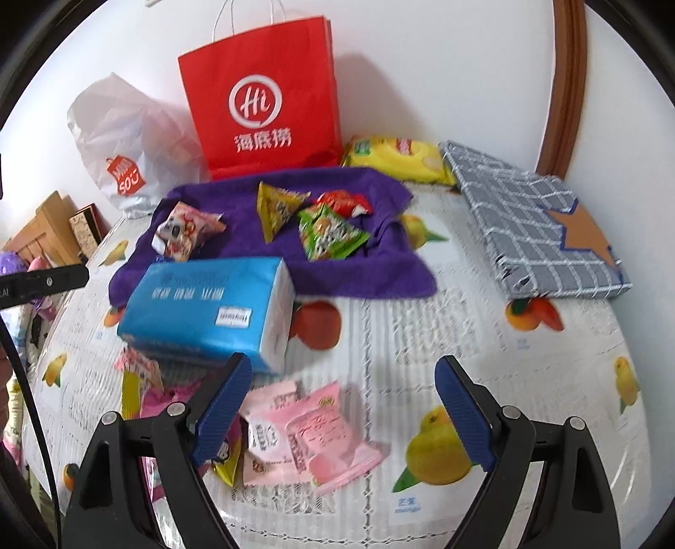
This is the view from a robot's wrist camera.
Is the red packet located at (x=344, y=199) nearer to the camera than the purple towel located at (x=371, y=274), or the other way round? Answer in JSON.
Answer:
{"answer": "purple towel"}
depth from camera for the tissue pack located at (x=206, y=303)
I need it in cm. Answer in JSON.
Answer:
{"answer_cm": 17.4}
Could you estimate how far the green packet located at (x=328, y=232) is from the camera (cm)? Answer in JSON.
Answer:
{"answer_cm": 25.9}
Between the purple towel located at (x=371, y=274) and the pink panda packet located at (x=186, y=230), how far is it (cm)? Answer in JSON.
Answer:
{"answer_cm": 21.6}
How far is the yellow triangular packet located at (x=275, y=207) from me, looking through this camera (cm)? Answer in JSON.
Answer:
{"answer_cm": 28.9}
Say whether the pink panda packet located at (x=186, y=230) is located less than 60 cm from the camera that shot this. Answer in JSON.
Answer:
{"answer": true}
Find the depth of the red paper bag located at (x=260, y=97). I need it in cm. Answer in JSON.
Answer:
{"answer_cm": 27.9}
For this image, determine the depth of the spot at (x=408, y=494). I need it in cm. Answer in JSON.
Answer:
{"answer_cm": 12.9}
